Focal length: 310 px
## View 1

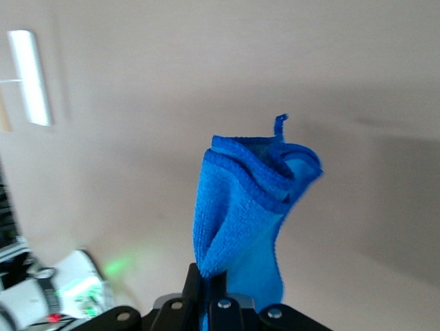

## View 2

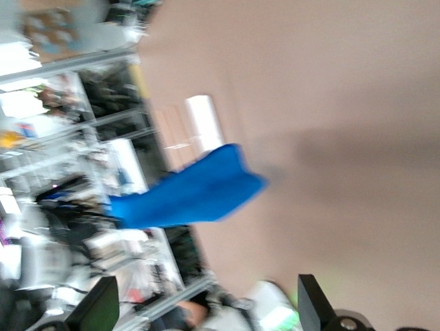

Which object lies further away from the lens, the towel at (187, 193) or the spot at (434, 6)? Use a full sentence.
From the camera's viewpoint, the farther of the towel at (187, 193) and the spot at (434, 6) is the towel at (187, 193).
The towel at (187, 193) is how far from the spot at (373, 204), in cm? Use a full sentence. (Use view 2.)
As the crow flies, the spot at (373, 204) to the towel at (187, 193) is 32.4 cm.
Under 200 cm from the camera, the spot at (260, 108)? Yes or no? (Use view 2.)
yes
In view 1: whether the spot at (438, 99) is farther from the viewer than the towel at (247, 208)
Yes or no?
yes
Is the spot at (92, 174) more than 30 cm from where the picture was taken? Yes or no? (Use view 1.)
yes
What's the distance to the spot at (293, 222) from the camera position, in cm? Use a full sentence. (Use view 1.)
The spot at (293, 222) lies at roughly 40.1 cm from the camera.
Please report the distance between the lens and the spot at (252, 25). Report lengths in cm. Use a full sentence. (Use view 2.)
From the lens, the spot at (252, 25) is about 63.2 cm away.
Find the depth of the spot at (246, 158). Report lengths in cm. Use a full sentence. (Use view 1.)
The camera's distance to the spot at (246, 158) comes out to 13.8 cm.
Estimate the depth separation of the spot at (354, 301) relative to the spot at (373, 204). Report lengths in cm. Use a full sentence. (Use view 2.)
The range offset of the spot at (354, 301) beyond the spot at (373, 204) is 12.8 cm.
